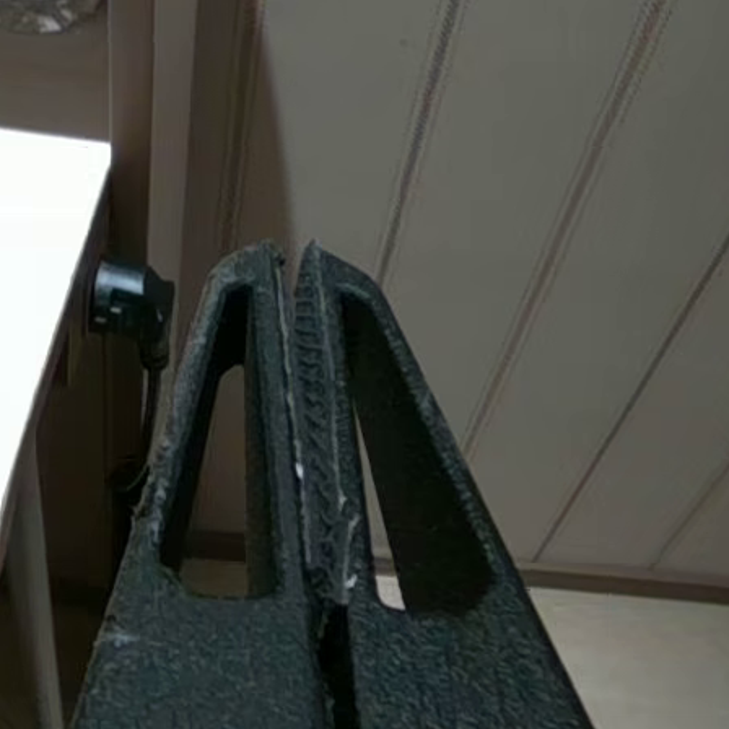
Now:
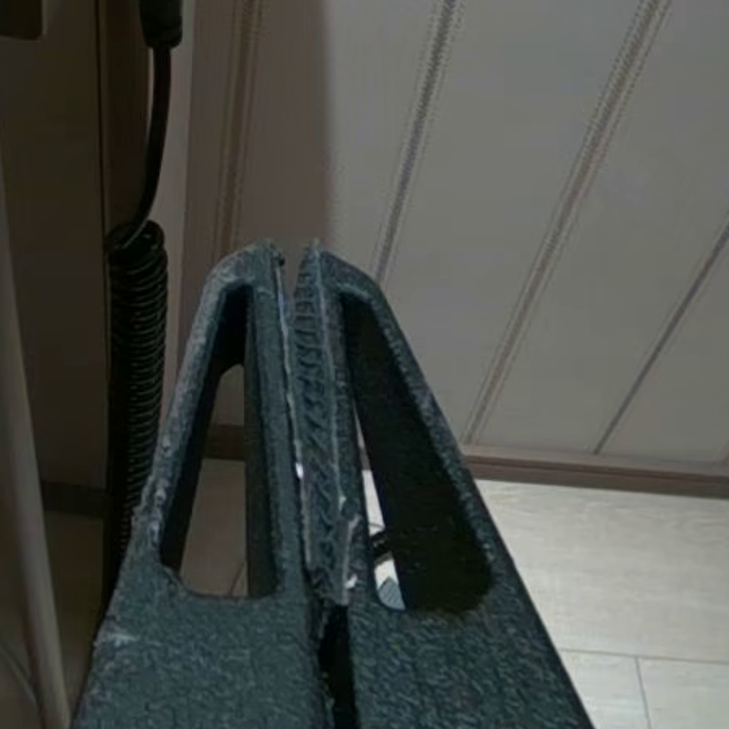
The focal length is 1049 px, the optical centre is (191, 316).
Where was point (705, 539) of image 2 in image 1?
[628, 638]
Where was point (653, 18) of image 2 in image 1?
[559, 244]
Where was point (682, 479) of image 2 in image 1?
[609, 585]
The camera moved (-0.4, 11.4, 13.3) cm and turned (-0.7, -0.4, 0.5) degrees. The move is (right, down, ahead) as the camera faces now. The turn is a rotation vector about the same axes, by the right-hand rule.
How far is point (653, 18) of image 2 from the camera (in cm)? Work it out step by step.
In image 1: (559, 244)
Lens distortion: small
With the camera's turn undone = (559, 244) rotated by (0.7, 0.4, -0.5) degrees = (567, 228)
Shift in y = 228 − 18 = 210 px
Pixels from centre = 228 − 316 = -88 px
Depth = (focal length × move down − pixels from centre × move ahead) ÷ shift = (1049 × 11.4 − (-88) × 13.3) ÷ 210 = (11958.6 − (-1170.4)) ÷ 210 = 13129 ÷ 210 = 62.5 cm
